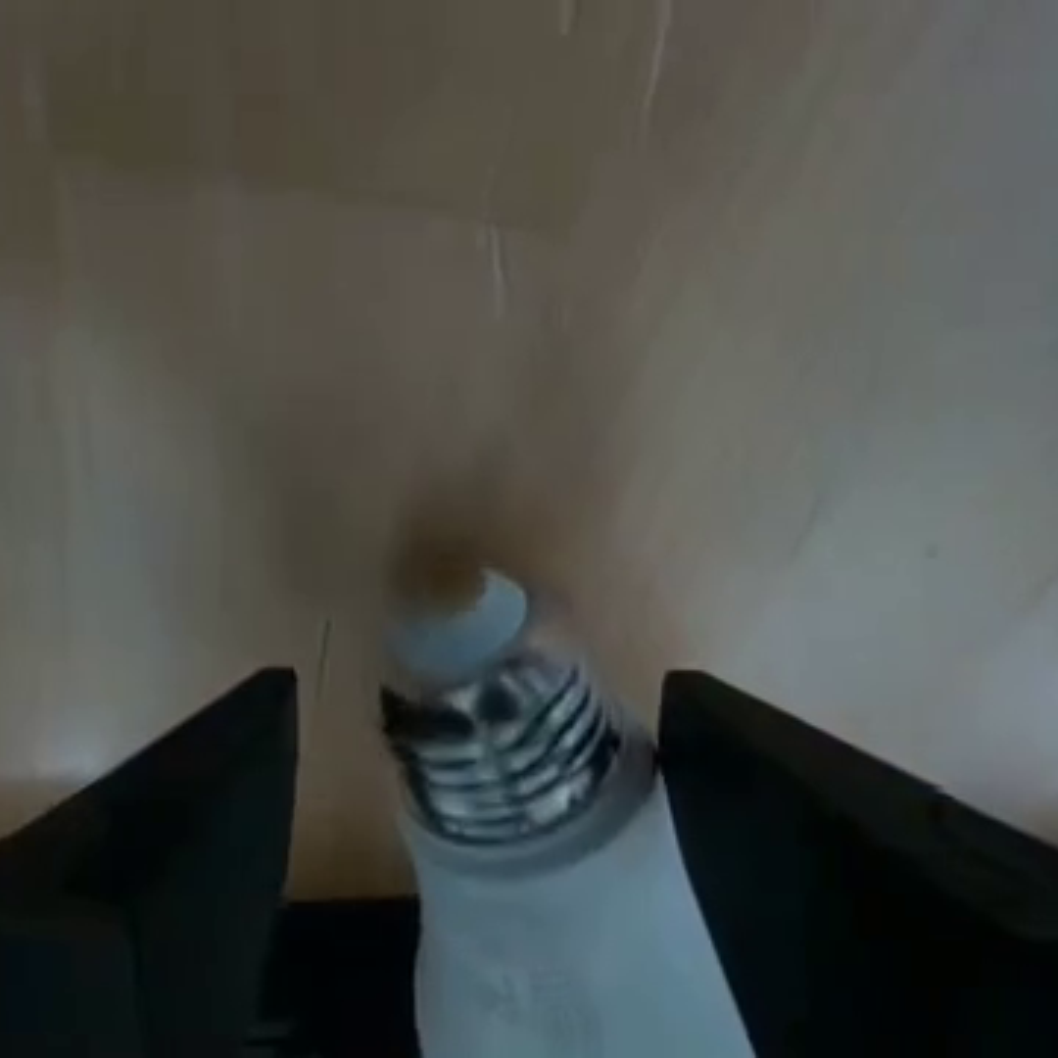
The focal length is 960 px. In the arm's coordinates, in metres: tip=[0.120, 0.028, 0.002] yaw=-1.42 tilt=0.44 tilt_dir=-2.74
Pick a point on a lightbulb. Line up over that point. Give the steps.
Lightbulb: at (536, 839)
Where the gripper would land: (483, 699)
Offset right in the image ≈ 0.005 m
Offset up in the image ≈ -0.010 m
Image right, in the arm's axes = (cos(yaw), sin(yaw)) = (cos(-1.42), sin(-1.42)) = (0.150, -0.989)
Image up, in the arm's axes = (-sin(yaw), cos(yaw)) = (0.989, 0.150)
Move = offset right * image right + offset up * image up = 0.005 * (0.150, -0.989) + (-0.010) * (0.989, 0.150) = (-0.009, -0.006) m
Target = tip + move = (0.120, 0.028) + (-0.009, -0.006) = (0.111, 0.022) m
Length of the move = sqrt((-0.009)^2 + (-0.006)^2) = 0.011 m
Lined up already (within 0.02 m)? 0.011 < 0.02, so yes
